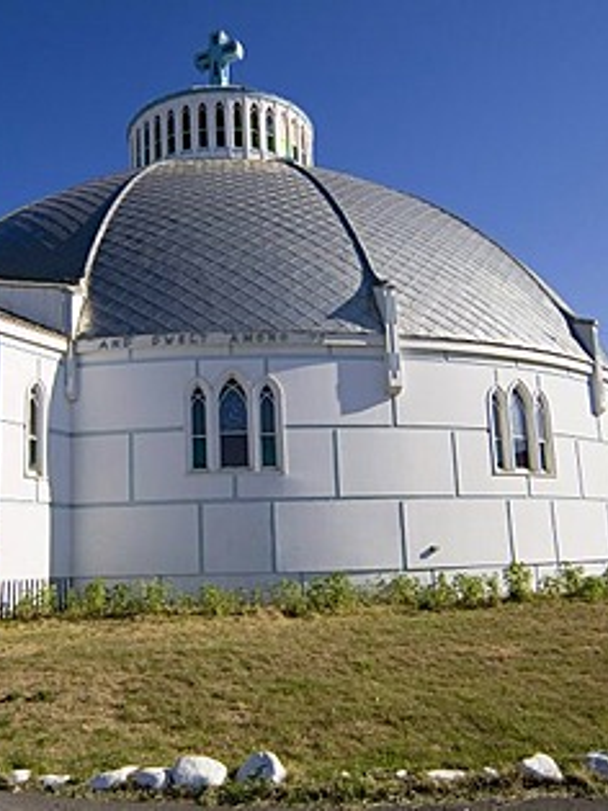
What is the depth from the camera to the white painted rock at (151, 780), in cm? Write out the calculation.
Opposite edges: (129, 779), (168, 779)
Real span across the view ≈ 30.1 cm
Span in pixels = 168 − 129 = 39 px
Focal length ≈ 890 px
Depth = focal length × real span ÷ span in pixels = 890 × 30.1 ÷ 39 = 686.9 cm
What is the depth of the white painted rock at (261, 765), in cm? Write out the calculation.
Opposite edges: (236, 771), (286, 774)
Real span across the view ≈ 39.0 cm
Span in pixels = √((286 − 236)² + (774 − 771)²) = 50 px
Depth = focal length × real span ÷ span in pixels = 890 × 39.0 ÷ 50 = 694.2 cm
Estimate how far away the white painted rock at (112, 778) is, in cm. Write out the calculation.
Opposite edges: (88, 781), (135, 771)
Real span across the view ≈ 37.6 cm
Span in pixels = √((135 − 88)² + (781 − 771)²) = 48 px
Depth = focal length × real span ÷ span in pixels = 890 × 37.6 ÷ 48 = 697.2 cm
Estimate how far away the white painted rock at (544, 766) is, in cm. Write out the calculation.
Opposite edges: (519, 768), (563, 773)
Real span across the view ≈ 33.8 cm
Span in pixels = √((563 − 519)² + (773 − 768)²) = 44 px
Depth = focal length × real span ÷ span in pixels = 890 × 33.8 ÷ 44 = 683.7 cm
